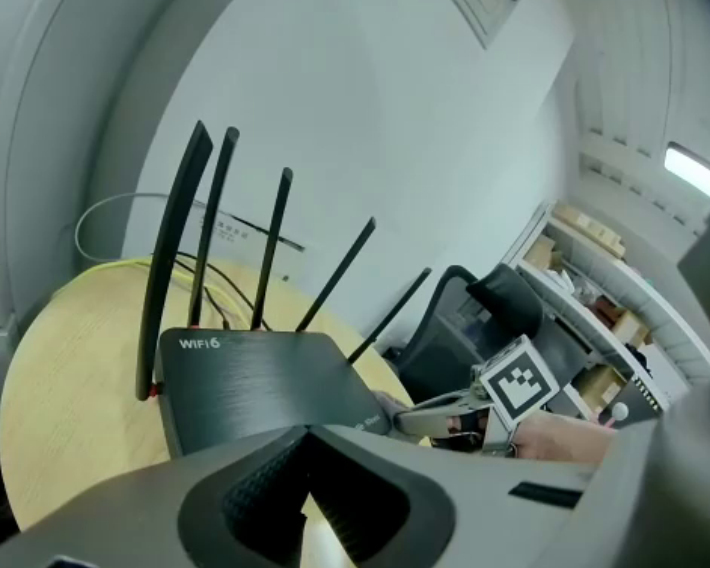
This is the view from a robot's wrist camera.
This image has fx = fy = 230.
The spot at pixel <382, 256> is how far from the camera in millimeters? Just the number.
742
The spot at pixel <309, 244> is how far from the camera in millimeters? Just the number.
586
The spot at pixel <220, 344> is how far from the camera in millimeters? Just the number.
198
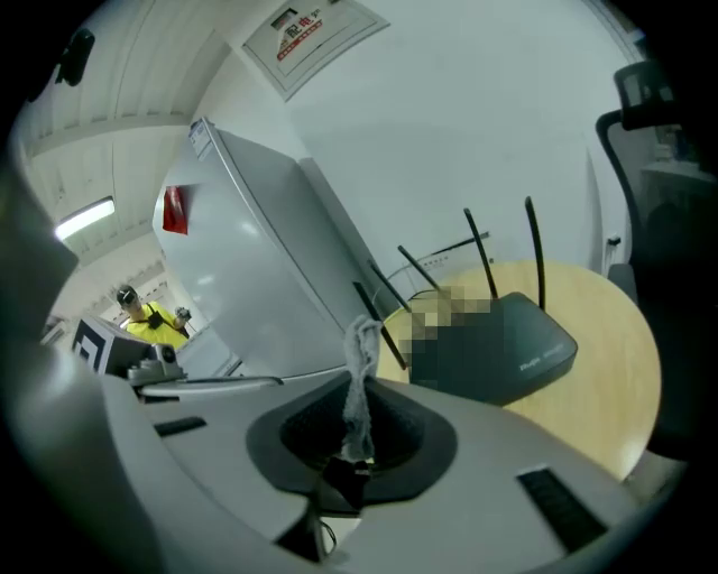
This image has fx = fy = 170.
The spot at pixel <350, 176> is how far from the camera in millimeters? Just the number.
525
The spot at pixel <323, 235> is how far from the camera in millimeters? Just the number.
657
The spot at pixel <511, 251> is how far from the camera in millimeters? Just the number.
459
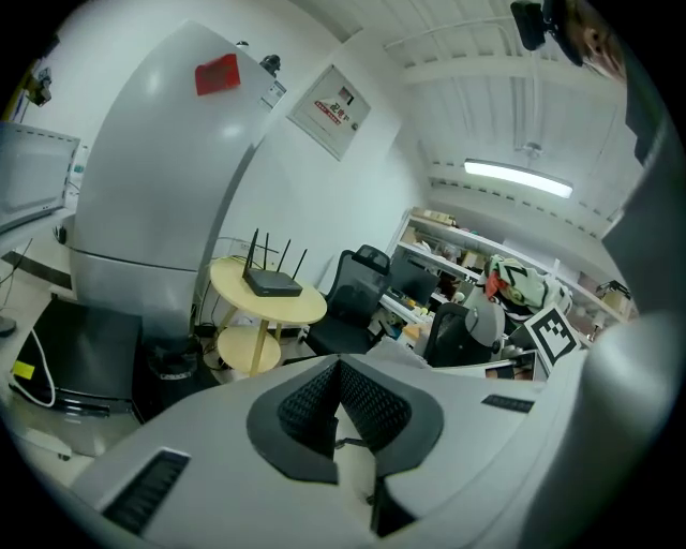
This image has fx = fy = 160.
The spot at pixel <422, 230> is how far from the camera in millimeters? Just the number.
2463
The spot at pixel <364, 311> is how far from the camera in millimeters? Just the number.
1416
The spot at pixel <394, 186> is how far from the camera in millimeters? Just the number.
1910
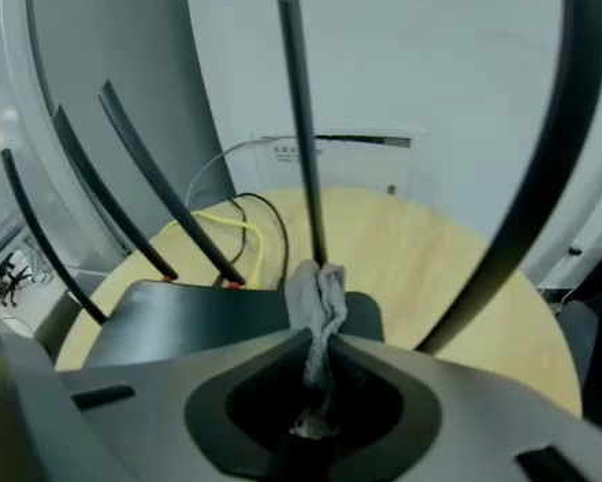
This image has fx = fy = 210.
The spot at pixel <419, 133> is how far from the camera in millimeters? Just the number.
290
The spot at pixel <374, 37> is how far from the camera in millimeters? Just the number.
214
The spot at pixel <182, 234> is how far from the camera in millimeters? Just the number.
323
